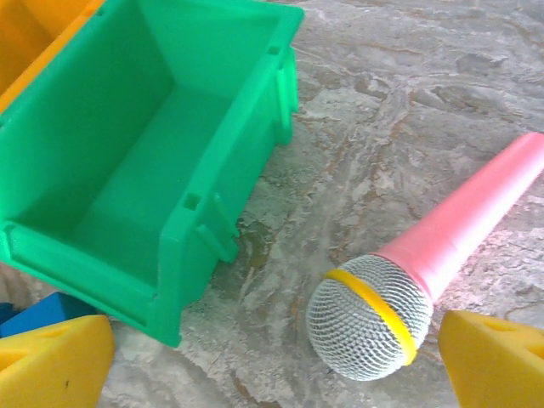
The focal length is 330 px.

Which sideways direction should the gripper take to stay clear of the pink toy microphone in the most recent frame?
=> left
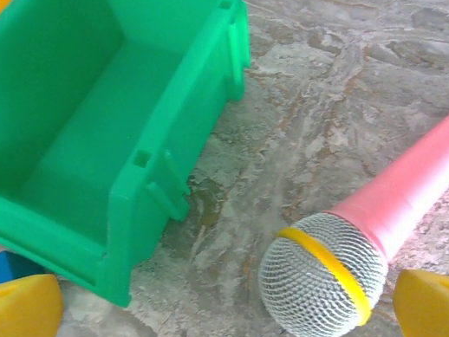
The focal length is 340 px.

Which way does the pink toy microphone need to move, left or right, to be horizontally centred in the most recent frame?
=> left
